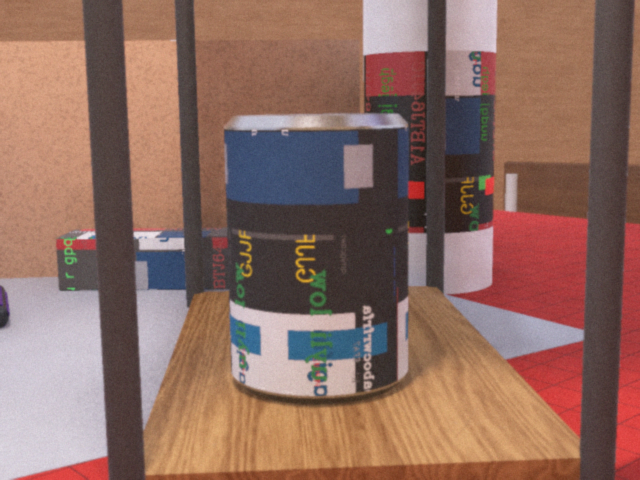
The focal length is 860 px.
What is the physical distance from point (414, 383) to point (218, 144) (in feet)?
1.075

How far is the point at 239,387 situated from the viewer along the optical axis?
35.2 centimetres

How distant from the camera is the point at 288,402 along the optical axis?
0.332 metres

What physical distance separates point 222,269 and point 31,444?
27.0 centimetres

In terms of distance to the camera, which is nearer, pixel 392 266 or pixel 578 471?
pixel 578 471

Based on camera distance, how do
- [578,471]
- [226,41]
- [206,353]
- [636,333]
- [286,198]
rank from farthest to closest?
1. [226,41]
2. [636,333]
3. [206,353]
4. [286,198]
5. [578,471]

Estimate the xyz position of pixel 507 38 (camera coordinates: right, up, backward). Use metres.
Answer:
(0.774, 0.832, -3.549)

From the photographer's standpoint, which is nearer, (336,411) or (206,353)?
(336,411)

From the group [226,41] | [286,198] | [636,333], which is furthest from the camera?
[226,41]

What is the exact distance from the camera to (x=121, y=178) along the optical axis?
0.822 ft

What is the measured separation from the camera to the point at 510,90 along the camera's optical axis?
141.16 inches

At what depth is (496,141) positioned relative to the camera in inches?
141.95

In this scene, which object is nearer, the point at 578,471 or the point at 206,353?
the point at 578,471

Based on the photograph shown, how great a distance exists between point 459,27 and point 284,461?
34.1 cm

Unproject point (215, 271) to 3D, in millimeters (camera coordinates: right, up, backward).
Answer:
(-71, -21, -580)

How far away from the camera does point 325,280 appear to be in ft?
1.046

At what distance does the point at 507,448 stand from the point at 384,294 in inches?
2.97

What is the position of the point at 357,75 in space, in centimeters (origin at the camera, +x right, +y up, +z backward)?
(2.8, 12.2, -63.6)

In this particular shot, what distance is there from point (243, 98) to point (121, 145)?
0.388 m

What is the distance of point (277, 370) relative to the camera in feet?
1.076

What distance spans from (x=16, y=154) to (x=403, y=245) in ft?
1.252

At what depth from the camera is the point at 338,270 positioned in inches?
12.56

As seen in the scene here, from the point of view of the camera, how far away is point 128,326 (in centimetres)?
25.7
